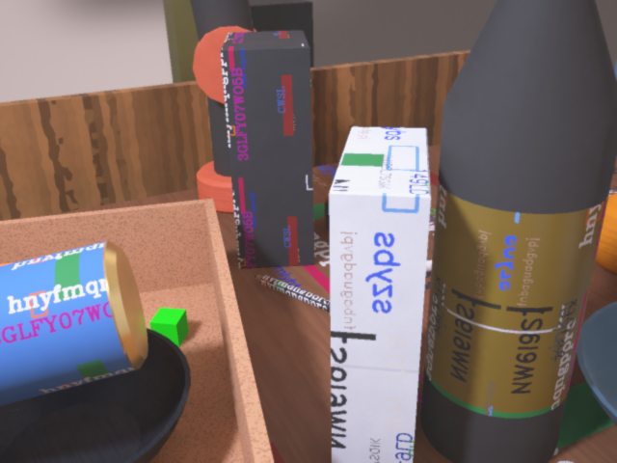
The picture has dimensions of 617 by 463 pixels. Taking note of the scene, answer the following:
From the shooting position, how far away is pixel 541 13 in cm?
23.3

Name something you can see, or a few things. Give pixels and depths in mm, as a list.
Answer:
- cube [171,324]: 409 mm

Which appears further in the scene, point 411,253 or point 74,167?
point 74,167

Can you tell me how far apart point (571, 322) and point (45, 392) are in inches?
9.81

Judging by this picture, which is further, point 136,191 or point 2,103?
point 136,191

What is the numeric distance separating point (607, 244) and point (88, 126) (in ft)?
1.783

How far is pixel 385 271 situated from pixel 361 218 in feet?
0.083

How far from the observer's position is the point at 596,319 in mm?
372

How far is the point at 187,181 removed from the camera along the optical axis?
2.483ft

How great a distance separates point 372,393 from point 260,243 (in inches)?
10.08

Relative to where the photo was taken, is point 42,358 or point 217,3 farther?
point 217,3

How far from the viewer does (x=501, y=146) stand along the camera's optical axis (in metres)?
0.243

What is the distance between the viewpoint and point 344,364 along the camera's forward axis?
269 millimetres

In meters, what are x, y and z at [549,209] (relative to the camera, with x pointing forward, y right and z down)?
(0.248, 0.099, -0.009)

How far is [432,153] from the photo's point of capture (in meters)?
0.791

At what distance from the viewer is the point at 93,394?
0.363 m

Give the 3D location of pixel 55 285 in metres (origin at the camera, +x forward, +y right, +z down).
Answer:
(0.272, -0.115, 0.024)

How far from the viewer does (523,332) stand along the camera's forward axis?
0.274m
